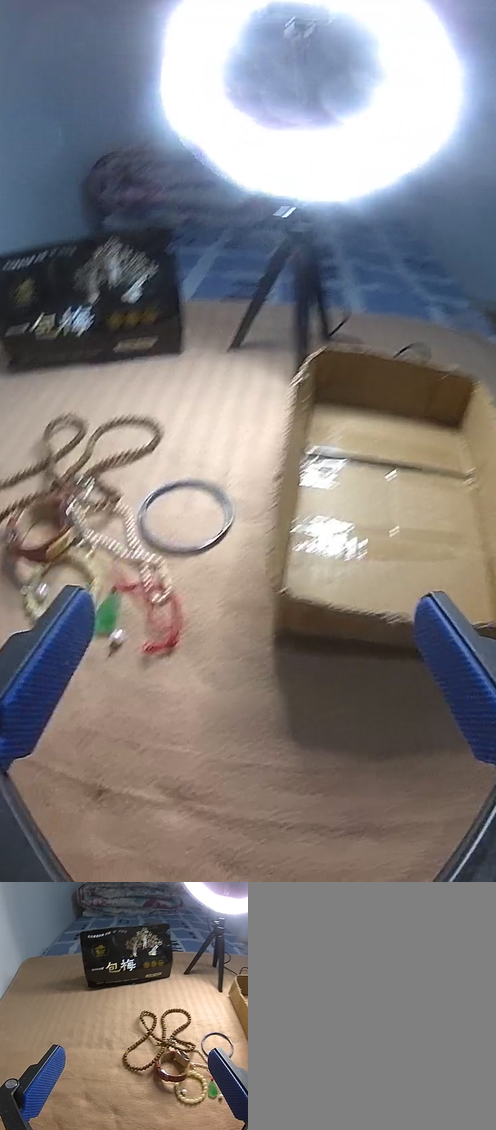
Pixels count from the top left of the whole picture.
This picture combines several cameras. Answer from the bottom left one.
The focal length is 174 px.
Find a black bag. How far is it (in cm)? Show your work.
Position in the image: (128, 955)
Opposite edges: (123, 926), (131, 983)
Size in the image = √((131 − 123)² + (983 − 926)²) = 58 px
True size ≈ 15.2 cm
Distance from the camera = focal length × true size ÷ size in the image = 174 × 15.2 ÷ 58 = 45.6 cm
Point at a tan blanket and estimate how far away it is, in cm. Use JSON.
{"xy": [78, 1032], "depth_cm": 34.8}
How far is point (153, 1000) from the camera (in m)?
0.425
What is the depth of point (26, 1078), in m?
0.070
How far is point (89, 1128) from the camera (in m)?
0.204
